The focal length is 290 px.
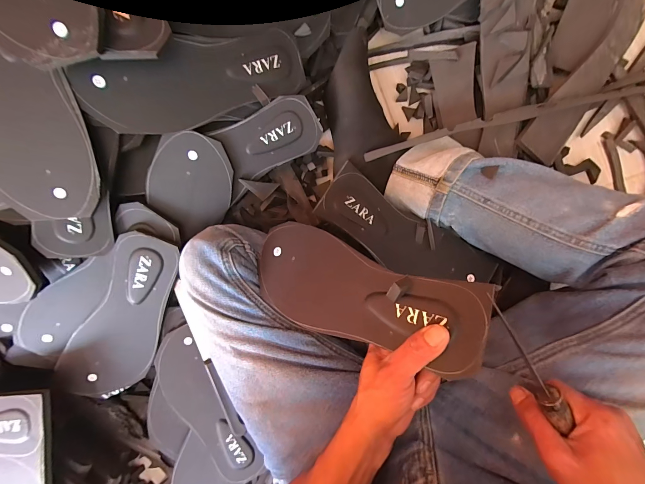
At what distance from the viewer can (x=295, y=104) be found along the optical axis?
37.4cm

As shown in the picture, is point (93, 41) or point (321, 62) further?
point (321, 62)

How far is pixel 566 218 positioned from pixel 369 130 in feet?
0.805

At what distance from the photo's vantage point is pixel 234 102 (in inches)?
14.33

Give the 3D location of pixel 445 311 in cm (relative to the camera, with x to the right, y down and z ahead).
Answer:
(10.2, 5.8, 24.3)

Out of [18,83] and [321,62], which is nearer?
[18,83]

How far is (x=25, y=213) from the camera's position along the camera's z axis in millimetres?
310

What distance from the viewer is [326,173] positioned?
44.7cm

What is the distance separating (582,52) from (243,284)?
21.10 inches

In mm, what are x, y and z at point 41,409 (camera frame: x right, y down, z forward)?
(-343, 204, 356)

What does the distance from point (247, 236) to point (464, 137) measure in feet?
1.073

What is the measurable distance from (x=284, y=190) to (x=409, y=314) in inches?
10.02

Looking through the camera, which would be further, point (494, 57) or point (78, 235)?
point (494, 57)

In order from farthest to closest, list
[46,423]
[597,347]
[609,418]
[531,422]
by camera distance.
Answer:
[46,423], [597,347], [531,422], [609,418]

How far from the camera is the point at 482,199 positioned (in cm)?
34.7

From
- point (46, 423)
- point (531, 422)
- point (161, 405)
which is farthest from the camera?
point (161, 405)

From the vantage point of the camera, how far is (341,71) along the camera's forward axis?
38.6cm

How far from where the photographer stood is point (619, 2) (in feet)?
1.242

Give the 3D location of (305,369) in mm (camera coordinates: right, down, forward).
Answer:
(-20, 147, 337)

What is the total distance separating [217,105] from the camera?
14.19 inches

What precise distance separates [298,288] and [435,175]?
216 mm

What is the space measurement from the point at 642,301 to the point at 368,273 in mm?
260

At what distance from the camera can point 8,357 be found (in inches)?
15.20
